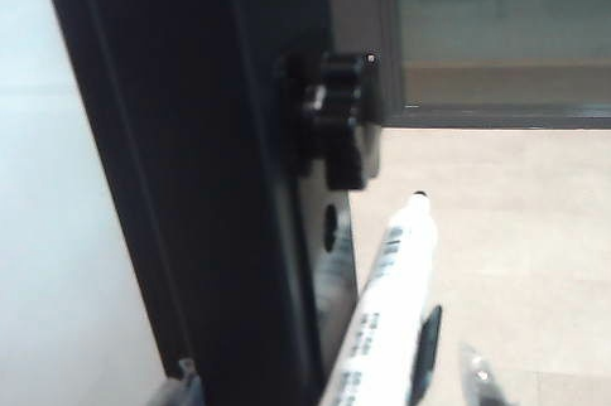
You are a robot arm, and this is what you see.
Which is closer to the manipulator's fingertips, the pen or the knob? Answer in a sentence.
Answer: It's the pen.
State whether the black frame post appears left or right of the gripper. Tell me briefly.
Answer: Left, that's it.
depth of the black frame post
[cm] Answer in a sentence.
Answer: Its depth is about 8.4 cm.
